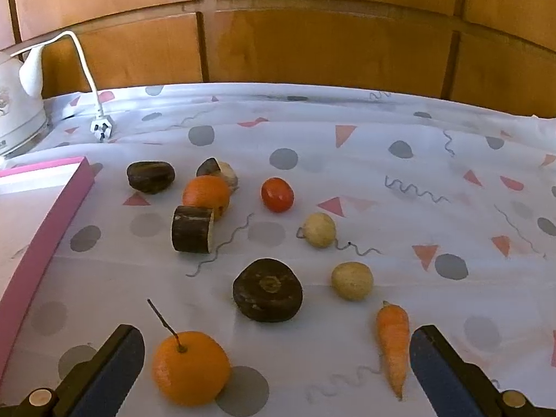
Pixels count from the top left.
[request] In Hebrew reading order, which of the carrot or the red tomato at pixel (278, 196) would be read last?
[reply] the red tomato
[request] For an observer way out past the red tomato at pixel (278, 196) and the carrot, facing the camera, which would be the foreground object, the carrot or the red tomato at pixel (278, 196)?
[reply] the red tomato
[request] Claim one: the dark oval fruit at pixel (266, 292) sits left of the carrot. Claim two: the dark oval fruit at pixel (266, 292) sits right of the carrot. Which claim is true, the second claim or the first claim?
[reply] the first claim
